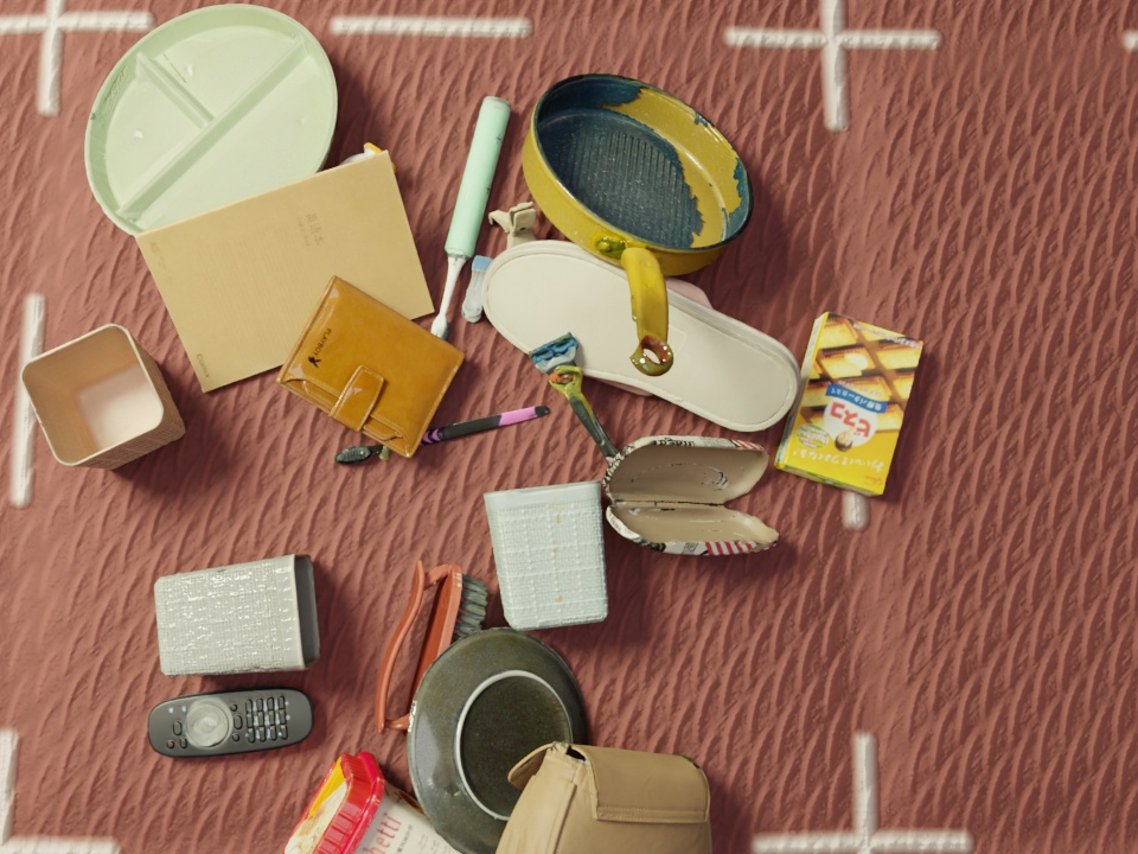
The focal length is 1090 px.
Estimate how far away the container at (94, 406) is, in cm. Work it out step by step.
Edge pixels: (74, 340), (129, 462)
Real span ≈ 10.9 cm
Span in the image = √((129 − 74)² + (462 − 340)²) = 134 px
Distance = focal length × real span ÷ span in the image = 1090 × 10.9 ÷ 134 = 88.7 cm
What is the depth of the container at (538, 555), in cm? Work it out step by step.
Edge pixels: (547, 485), (547, 628)
Real span ≈ 11.6 cm
Span in the image = 628 − 485 = 143 px
Distance = focal length × real span ÷ span in the image = 1090 × 11.6 ÷ 143 = 88.4 cm
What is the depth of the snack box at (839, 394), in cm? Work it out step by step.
Edge pixels: (874, 325), (827, 485)
Real span ≈ 14.2 cm
Span in the image = √((874 − 827)² + (485 − 325)²) = 167 px
Distance = focal length × real span ÷ span in the image = 1090 × 14.2 ÷ 167 = 92.7 cm
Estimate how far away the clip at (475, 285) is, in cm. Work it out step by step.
Edge pixels: (481, 255), (470, 322)
Real span ≈ 5.9 cm
Span in the image = √((481 − 470)² + (322 − 255)²) = 68 px
Distance = focal length × real span ÷ span in the image = 1090 × 5.9 ÷ 68 = 94.6 cm
